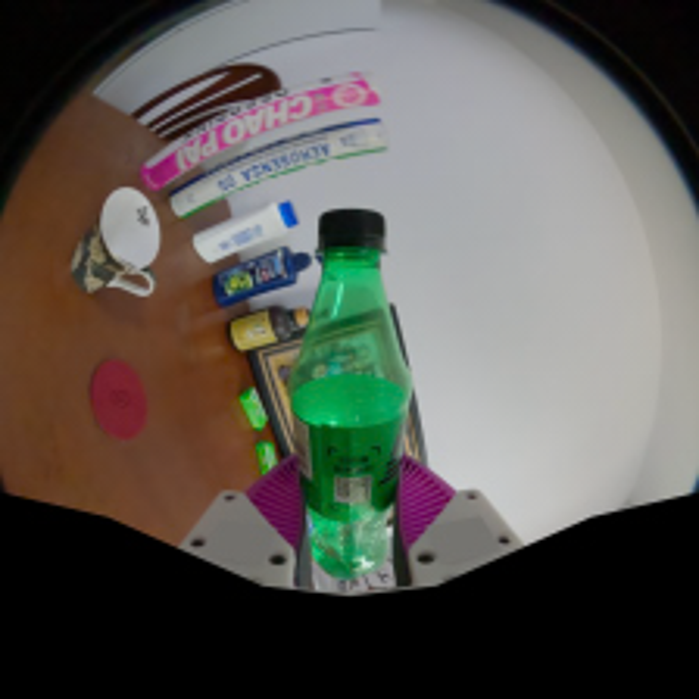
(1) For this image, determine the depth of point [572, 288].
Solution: Roughly 0.620 meters from the viewpoint.
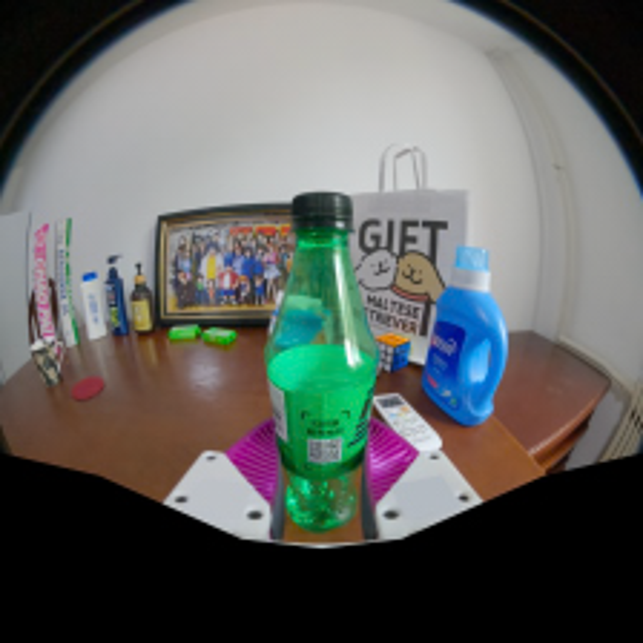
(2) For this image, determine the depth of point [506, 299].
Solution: Roughly 0.875 meters from the viewpoint.
